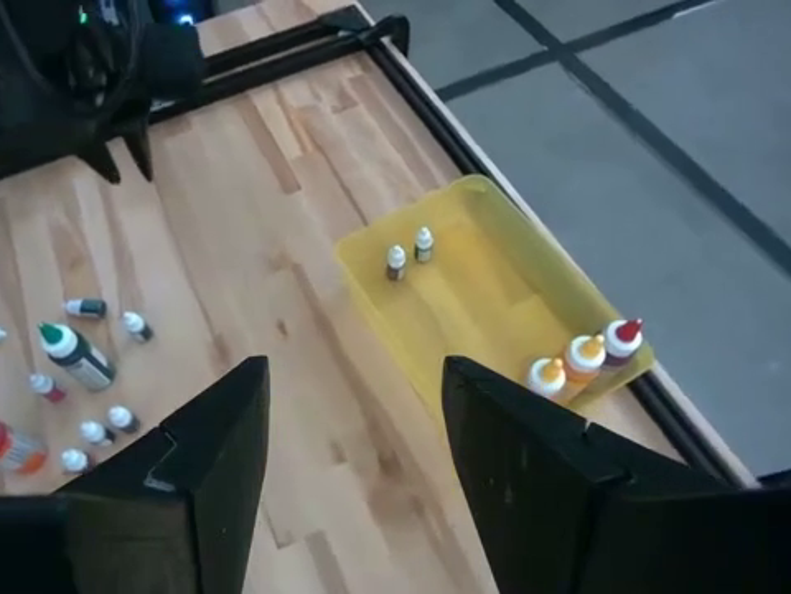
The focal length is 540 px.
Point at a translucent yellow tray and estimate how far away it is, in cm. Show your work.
Location: (493, 304)
Edges: (384, 341), (543, 237)
Size in pixels = sqrt((543 - 384)**2 + (341 - 237)**2) = 190 px
Real size ~ 19.6 cm
Distance = focal length * real size / size in pixels = 540 * 19.6 / 190 = 55.7 cm
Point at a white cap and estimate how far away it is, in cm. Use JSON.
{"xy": [397, 256], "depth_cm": 55.9}
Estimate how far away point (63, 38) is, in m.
0.312
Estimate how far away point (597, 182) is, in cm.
169.3
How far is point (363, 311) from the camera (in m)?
0.570
